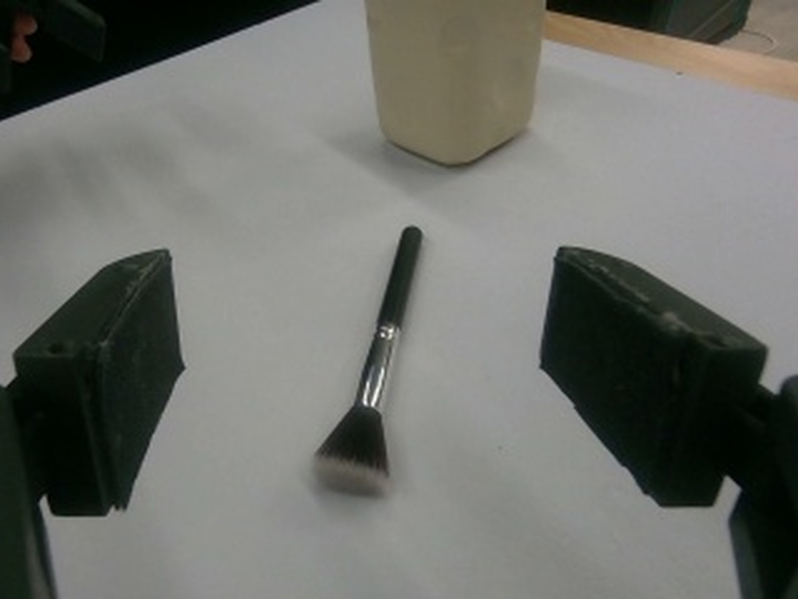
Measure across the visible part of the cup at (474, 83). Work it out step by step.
Real size ≈ 9.5 cm
Edge pixels: (375, 83), (534, 83)
Size in pixels = 534 - 375 = 159 px
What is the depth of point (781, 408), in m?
0.067
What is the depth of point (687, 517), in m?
0.168
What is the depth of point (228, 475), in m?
0.210
